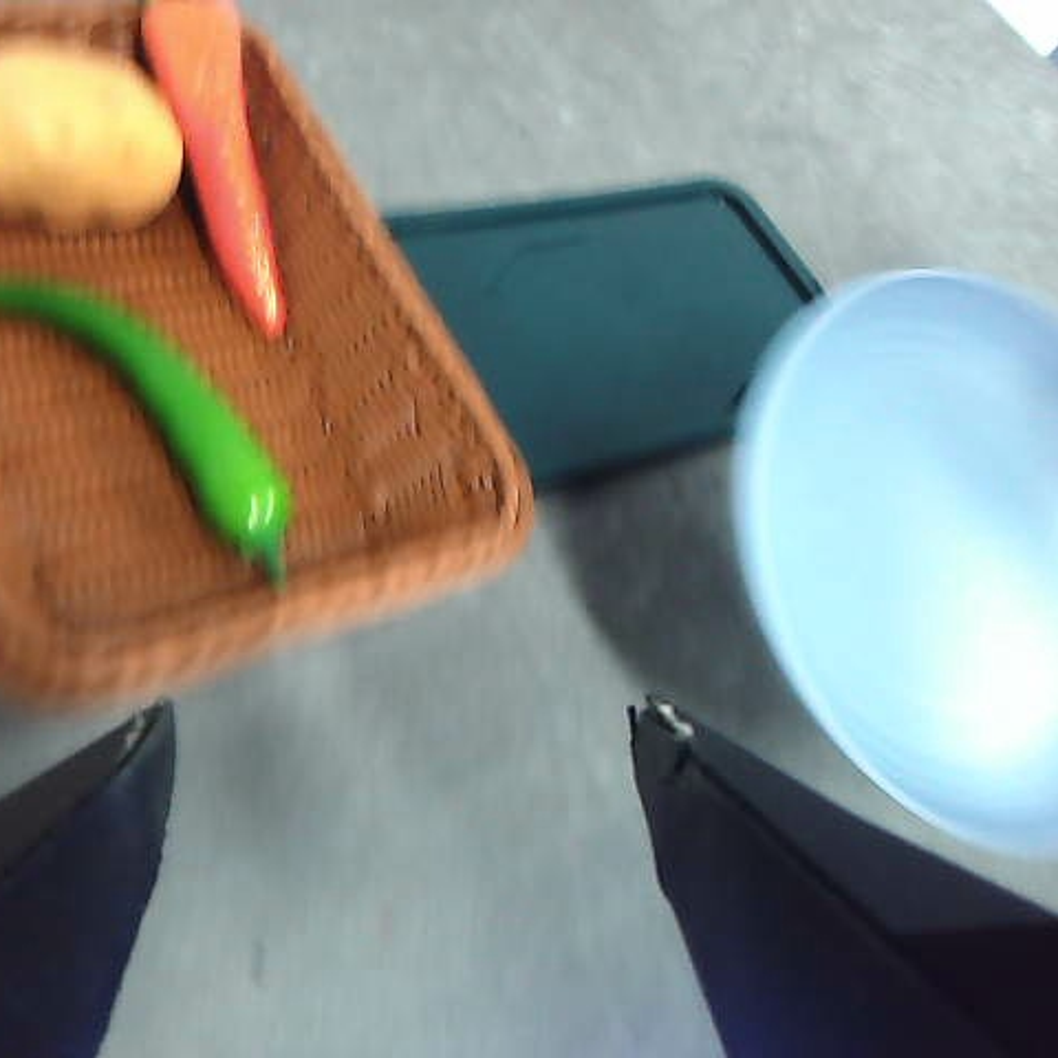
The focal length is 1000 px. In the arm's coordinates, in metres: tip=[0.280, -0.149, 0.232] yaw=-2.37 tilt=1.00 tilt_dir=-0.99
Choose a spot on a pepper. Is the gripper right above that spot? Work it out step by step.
Pepper: at (139, 386)
Going straight down, the gripper lands at: (206, 1048)
Gap right in the picture: about -0.052 m
Gap up in the picture: about 0.209 m
Picture right, in the arm's axes = (cos(yaw), sin(yaw)) = (cos(-2.37), sin(-2.37)) = (-0.717, -0.697)
Picture up, in the arm's axes = (-sin(yaw), cos(yaw)) = (0.697, -0.717)
Move = gap right * picture right + gap up * picture up = -0.052 * (-0.717, -0.697) + 0.209 * (0.697, -0.717) = (0.183, -0.114) m
Target = tip + move = (0.280, -0.149) + (0.183, -0.114) = (0.463, -0.263) m
Distance to move = sqrt(0.183^2 + (-0.114)^2) = 0.216 m
Lined up (within 0.02 m)? 0.216 >= 0.02, so no
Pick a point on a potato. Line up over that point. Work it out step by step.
Potato: at (58, 137)
Going straight down, the gripper lands at: (206, 1048)
Gap right in the picture: about -0.096 m
Gap up in the picture: about 0.290 m
Picture right, in the arm's axes = (cos(yaw), sin(yaw)) = (cos(-2.37), sin(-2.37)) = (-0.717, -0.697)
Picture up, in the arm's axes = (-sin(yaw), cos(yaw)) = (0.697, -0.717)
Move = gap right * picture right + gap up * picture up = -0.096 * (-0.717, -0.697) + 0.290 * (0.697, -0.717) = (0.271, -0.141) m
Target = tip + move = (0.280, -0.149) + (0.271, -0.141) = (0.551, -0.290) m
Distance to move = sqrt(0.271^2 + (-0.141)^2) = 0.305 m
Lined up before the move (within 0.02 m)? 0.305 >= 0.02, so no
